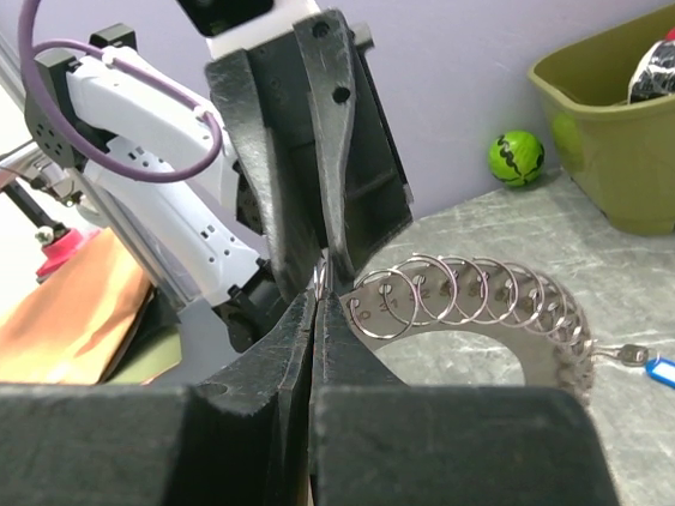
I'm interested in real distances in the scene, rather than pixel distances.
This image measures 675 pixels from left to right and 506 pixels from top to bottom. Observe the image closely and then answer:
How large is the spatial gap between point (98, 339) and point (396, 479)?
2.894 feet

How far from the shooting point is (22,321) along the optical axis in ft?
2.915

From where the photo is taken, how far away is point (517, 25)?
25.99 inches

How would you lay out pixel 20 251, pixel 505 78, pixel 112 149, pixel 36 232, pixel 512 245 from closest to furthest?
1. pixel 112 149
2. pixel 512 245
3. pixel 505 78
4. pixel 36 232
5. pixel 20 251

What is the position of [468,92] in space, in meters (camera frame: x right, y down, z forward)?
(0.198, -0.242, 0.706)

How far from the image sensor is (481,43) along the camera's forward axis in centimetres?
67.2

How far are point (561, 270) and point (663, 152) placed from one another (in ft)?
0.522

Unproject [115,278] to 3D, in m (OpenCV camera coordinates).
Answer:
(-0.426, 0.049, 0.898)

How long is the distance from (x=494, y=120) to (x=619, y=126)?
283mm

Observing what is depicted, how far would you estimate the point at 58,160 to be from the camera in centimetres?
45.5

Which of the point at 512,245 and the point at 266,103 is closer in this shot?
the point at 266,103

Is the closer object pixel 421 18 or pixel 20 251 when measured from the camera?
pixel 421 18

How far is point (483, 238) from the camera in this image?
0.660 m

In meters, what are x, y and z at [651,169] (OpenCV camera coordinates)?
(0.320, -0.085, 0.475)

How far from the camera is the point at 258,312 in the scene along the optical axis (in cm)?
49.8

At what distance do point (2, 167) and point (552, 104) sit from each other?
0.861 m

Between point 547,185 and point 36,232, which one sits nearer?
point 547,185

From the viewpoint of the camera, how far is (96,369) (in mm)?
754

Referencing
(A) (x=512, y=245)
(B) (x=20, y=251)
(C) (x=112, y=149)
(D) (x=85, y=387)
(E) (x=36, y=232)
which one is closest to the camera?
(D) (x=85, y=387)

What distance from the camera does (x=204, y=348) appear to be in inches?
28.19

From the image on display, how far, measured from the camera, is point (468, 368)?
19.27 inches

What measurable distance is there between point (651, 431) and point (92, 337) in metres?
0.793
